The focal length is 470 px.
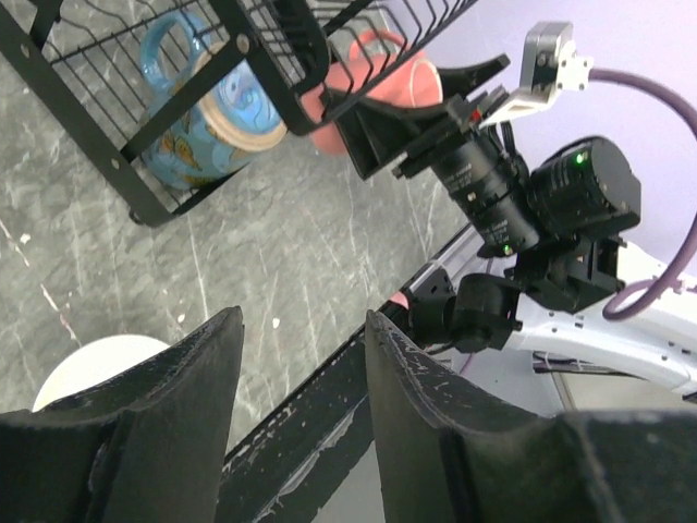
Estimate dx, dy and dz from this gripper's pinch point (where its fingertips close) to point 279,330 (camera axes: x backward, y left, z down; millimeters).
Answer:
(-353, 60, 56)

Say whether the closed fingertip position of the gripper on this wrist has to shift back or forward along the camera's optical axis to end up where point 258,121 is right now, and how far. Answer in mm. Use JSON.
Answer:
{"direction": "forward", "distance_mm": 198}

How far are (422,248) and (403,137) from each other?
0.351m

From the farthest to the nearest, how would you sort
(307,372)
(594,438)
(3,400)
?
(307,372) → (3,400) → (594,438)

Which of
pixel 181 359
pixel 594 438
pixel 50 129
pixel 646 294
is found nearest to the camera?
pixel 594 438

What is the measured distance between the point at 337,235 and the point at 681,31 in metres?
0.474

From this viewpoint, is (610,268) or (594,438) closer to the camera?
(594,438)

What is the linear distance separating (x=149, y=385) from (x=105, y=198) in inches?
14.46

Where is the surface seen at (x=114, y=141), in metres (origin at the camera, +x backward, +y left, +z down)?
(-0.408, 0.209, -0.108)

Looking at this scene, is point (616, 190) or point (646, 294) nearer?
point (616, 190)

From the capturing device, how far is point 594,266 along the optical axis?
16.20 inches

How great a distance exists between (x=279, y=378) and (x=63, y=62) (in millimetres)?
356

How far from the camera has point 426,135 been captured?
1.121ft

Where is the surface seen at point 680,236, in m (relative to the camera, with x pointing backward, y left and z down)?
(-0.680, -0.464, -0.034)

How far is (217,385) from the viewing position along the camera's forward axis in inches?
4.39

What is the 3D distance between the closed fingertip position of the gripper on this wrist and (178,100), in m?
0.196

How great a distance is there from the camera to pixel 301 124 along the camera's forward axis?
25.0cm

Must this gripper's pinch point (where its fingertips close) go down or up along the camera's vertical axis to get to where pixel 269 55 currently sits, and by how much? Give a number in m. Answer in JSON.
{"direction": "up", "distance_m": 0.121}

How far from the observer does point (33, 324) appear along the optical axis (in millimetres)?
344

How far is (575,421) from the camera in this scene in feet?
0.114

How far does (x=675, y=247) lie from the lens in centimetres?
68.8

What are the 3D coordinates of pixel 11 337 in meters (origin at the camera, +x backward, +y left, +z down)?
(-0.333, 0.251, 0.056)

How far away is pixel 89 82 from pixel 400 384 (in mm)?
433

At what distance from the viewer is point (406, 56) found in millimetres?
348

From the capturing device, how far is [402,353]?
0.341 ft

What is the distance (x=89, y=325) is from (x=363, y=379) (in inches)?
12.54

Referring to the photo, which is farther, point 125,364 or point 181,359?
point 125,364
